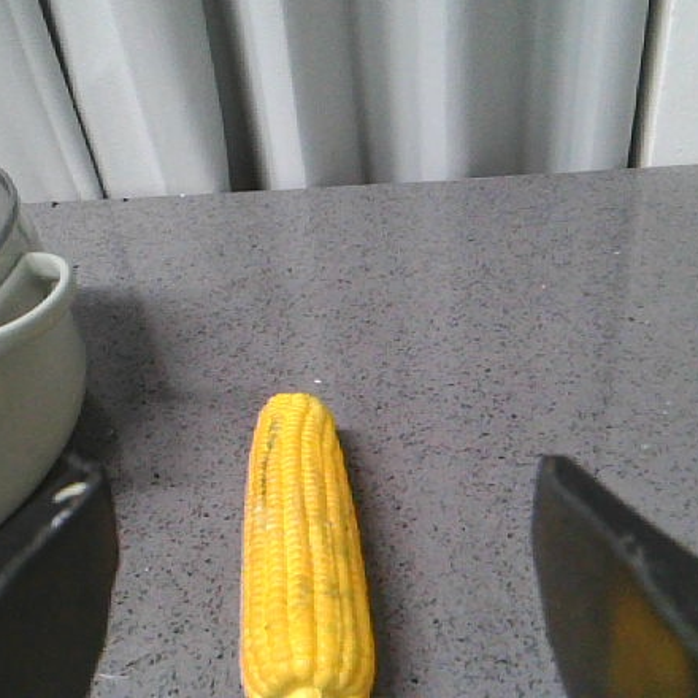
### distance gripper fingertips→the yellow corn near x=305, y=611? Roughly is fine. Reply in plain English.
The straight-line distance between the gripper tips and the yellow corn near x=305, y=611 is 18 centimetres.

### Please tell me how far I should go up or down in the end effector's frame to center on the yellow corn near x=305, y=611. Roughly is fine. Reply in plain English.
The TCP, moving up or down in the tool frame to center on the yellow corn near x=305, y=611, needs to go 13 centimetres down.

